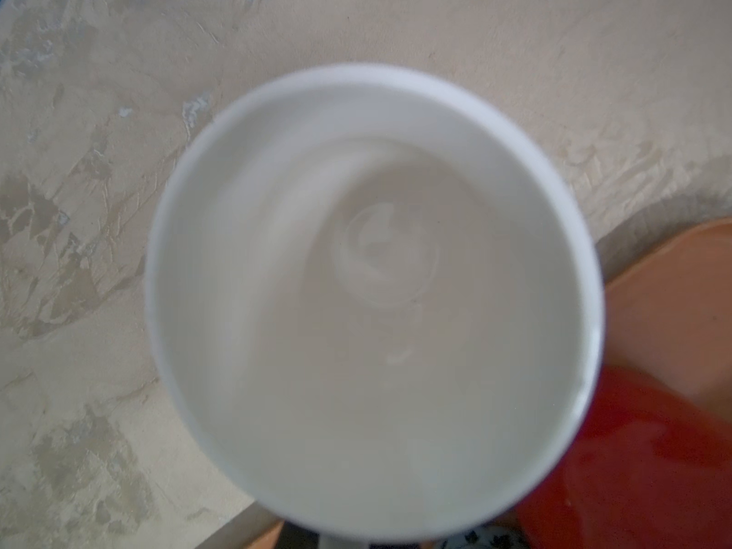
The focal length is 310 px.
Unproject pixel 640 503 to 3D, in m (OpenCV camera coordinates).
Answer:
(0.075, 0.059, 0.092)

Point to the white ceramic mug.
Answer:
(376,304)

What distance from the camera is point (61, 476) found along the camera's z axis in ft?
0.644

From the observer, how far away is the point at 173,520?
188 mm

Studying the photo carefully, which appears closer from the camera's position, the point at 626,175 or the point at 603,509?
the point at 603,509

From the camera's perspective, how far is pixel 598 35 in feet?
0.472

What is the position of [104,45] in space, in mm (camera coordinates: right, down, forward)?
(-158, -129, 171)

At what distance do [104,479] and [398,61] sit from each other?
295 millimetres

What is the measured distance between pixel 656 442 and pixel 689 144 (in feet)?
0.396

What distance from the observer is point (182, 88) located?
167 millimetres

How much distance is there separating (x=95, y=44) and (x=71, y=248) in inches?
4.66

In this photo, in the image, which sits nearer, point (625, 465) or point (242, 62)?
point (625, 465)

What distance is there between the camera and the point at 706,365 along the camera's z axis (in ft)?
0.480

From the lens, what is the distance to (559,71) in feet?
0.481

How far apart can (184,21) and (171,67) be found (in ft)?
0.082

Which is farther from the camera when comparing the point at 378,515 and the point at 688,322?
the point at 688,322

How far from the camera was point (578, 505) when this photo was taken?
0.105 m

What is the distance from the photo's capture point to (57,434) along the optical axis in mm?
194
